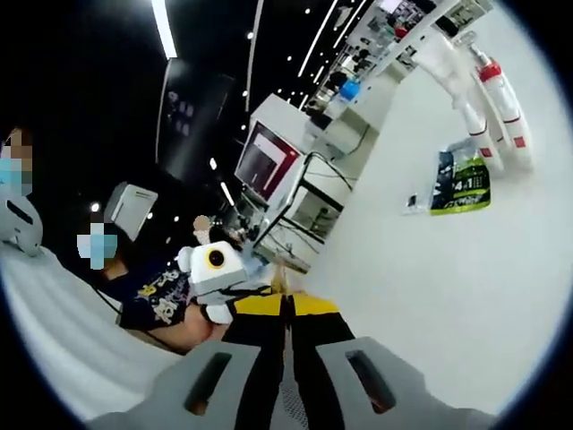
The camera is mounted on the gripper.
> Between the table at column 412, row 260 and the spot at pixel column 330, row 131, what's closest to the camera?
table at column 412, row 260
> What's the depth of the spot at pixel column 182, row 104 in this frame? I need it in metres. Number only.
0.59
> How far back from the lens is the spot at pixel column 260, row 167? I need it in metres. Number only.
0.81
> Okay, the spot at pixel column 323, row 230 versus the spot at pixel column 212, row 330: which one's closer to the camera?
spot at pixel column 212, row 330
